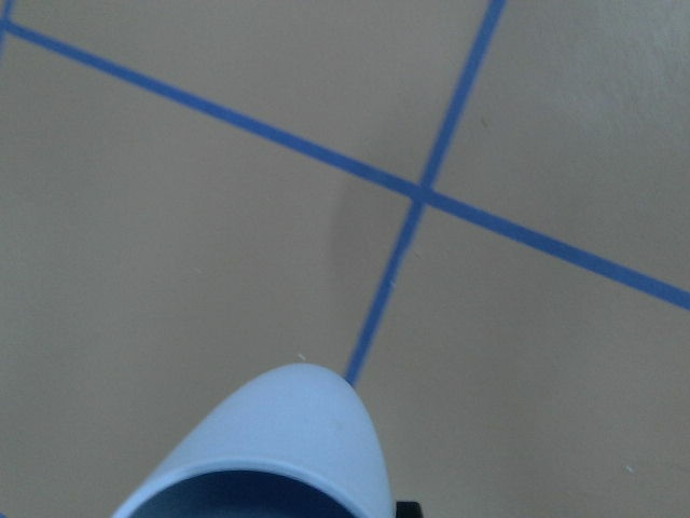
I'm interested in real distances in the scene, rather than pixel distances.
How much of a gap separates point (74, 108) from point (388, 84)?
25.9 cm

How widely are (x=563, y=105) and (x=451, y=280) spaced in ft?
0.43

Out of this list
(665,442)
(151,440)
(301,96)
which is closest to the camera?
(665,442)

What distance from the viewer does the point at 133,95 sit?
1.279 ft

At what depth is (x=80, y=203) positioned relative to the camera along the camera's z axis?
0.41 metres

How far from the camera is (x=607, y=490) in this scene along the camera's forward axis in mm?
307

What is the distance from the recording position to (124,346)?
399 mm

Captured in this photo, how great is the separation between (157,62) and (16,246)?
201 millimetres

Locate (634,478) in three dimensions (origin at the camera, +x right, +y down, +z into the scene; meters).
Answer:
(0.177, 0.136, 0.304)

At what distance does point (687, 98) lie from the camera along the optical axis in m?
0.29

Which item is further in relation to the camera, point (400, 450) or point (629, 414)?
point (400, 450)

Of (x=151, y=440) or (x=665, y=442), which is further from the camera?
(x=151, y=440)

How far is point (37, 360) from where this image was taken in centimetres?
42.4

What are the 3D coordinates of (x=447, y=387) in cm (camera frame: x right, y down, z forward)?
(6.8, 8.7, 33.2)

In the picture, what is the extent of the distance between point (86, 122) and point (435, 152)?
0.28 meters

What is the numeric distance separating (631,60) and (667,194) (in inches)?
3.30

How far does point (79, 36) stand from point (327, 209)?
255 millimetres

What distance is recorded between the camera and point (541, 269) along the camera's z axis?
31.5cm

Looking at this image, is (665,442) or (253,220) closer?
(665,442)

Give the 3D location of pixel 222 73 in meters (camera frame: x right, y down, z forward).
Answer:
(-0.091, -0.136, 0.370)

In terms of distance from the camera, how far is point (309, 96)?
0.35 metres

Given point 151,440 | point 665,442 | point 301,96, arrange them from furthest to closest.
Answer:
point 151,440, point 301,96, point 665,442

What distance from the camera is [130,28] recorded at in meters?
0.39
